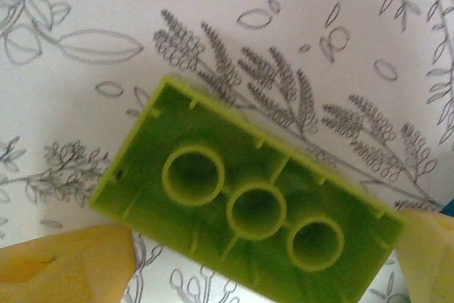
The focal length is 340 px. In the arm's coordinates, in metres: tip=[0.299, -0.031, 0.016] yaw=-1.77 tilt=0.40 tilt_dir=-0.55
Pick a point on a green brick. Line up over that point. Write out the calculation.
Green brick: at (197, 179)
Spot straight below the gripper: (261, 228)
Offset right in the picture ~ -0.017 m
Offset up in the picture ~ 0.016 m
Picture right, in the arm's axes = (cos(yaw), sin(yaw)) = (cos(-1.77), sin(-1.77)) = (-0.198, -0.980)
Picture up, in the arm's axes = (-sin(yaw), cos(yaw)) = (0.980, -0.198)
Move = offset right * picture right + offset up * picture up = -0.017 * (-0.198, -0.980) + 0.016 * (0.980, -0.198) = (0.019, 0.013) m
Goal = tip + move = (0.299, -0.031) + (0.019, 0.013) = (0.318, -0.018) m
Distance to move = sqrt(0.019**2 + 0.013**2) = 0.023 m
Lined up before moving (within 0.02 m)? 0.023 >= 0.02, so no
